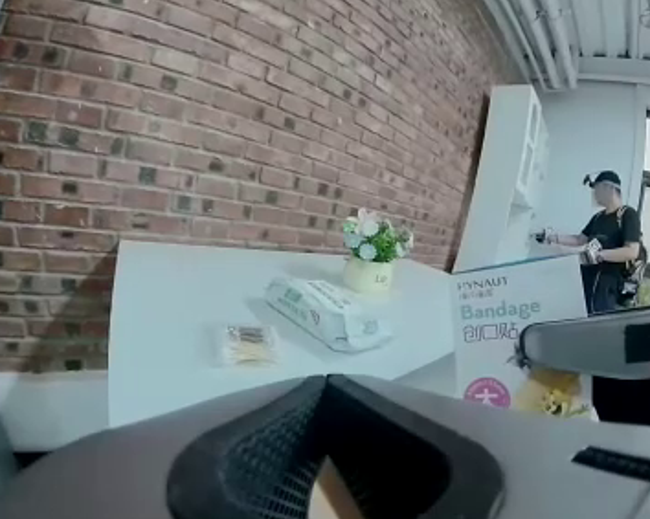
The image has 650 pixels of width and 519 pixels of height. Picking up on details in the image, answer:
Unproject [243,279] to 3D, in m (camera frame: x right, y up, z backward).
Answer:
(-0.166, -0.042, -0.549)

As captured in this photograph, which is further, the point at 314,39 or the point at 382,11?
the point at 382,11

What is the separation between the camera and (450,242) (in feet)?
5.548

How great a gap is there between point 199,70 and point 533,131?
6.279 feet

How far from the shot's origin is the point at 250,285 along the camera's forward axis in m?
0.528

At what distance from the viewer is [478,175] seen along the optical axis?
1551 mm

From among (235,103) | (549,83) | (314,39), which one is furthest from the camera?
(549,83)

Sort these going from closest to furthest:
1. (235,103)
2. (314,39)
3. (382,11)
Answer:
(235,103), (314,39), (382,11)

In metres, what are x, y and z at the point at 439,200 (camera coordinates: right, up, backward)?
(0.641, 0.325, -1.463)

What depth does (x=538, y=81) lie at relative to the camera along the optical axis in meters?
2.034

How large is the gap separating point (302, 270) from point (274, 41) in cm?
66.8

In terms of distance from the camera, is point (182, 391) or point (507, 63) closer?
point (182, 391)

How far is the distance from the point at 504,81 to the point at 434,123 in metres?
1.186

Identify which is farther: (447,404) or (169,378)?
(169,378)

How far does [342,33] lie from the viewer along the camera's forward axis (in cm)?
78.2

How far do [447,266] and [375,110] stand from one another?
1.170 metres

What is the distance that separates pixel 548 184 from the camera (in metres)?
2.168

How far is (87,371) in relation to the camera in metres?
0.602

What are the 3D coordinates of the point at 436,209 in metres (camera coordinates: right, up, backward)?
(0.616, 0.272, -1.461)

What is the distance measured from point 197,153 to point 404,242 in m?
0.573

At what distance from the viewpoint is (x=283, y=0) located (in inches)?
24.64

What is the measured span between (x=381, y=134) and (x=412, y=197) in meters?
0.374

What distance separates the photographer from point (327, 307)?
369mm
